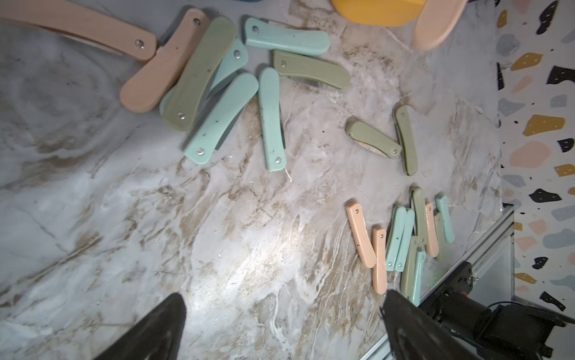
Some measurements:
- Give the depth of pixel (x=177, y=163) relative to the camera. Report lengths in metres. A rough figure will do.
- 0.18 m
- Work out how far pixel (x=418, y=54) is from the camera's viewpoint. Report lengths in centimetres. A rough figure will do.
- 30 cm
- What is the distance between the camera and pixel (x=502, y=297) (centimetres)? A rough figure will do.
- 53 cm
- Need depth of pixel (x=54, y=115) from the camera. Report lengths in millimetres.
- 148 mm
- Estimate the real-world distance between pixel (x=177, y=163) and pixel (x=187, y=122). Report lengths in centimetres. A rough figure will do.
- 4 cm
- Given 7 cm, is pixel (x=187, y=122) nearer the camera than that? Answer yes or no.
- no
